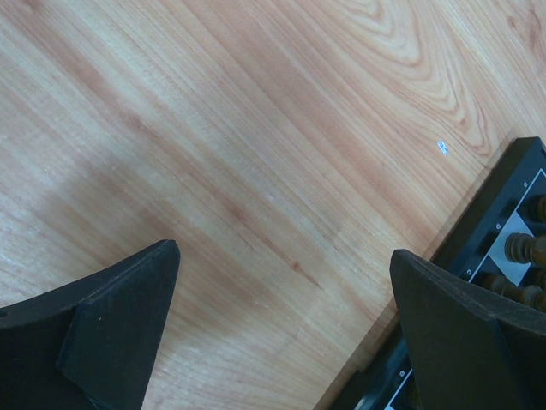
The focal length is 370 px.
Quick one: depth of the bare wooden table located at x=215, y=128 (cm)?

15.9 cm.

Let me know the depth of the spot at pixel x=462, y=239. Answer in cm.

19.6 cm.

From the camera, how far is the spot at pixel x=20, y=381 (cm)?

6.4 cm.

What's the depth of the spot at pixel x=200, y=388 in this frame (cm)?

16.0 cm.

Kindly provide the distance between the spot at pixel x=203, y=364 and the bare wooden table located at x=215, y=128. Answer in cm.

10.2 cm.

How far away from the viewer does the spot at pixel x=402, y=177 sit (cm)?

19.4 cm.

